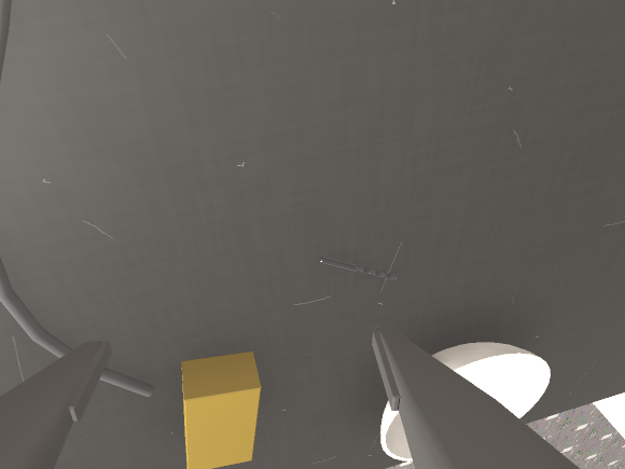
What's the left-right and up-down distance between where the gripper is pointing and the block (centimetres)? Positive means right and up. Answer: [-2.0, -11.5]
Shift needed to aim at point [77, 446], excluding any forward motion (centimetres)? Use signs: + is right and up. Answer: [-10.7, -15.8]
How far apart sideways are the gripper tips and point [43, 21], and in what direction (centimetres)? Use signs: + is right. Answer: -5.9
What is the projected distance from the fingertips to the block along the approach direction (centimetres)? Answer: 7.8
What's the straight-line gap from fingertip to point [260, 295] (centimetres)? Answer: 11.3
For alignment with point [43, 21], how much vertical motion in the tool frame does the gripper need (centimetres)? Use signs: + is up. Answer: +6.8
